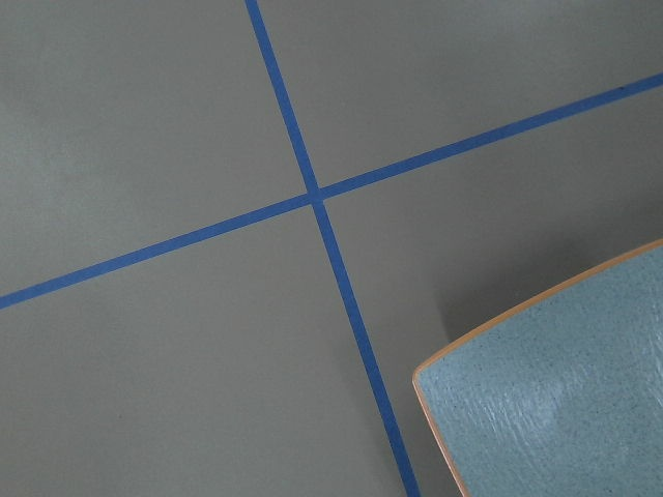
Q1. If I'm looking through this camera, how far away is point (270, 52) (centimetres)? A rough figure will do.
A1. 42

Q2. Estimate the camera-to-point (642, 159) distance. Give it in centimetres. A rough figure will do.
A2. 39

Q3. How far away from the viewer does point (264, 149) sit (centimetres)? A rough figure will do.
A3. 41

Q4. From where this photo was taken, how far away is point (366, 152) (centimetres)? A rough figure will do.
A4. 41

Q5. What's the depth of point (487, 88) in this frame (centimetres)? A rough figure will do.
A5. 40

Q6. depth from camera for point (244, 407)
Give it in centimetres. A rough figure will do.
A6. 39

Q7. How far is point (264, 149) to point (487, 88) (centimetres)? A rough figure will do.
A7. 20

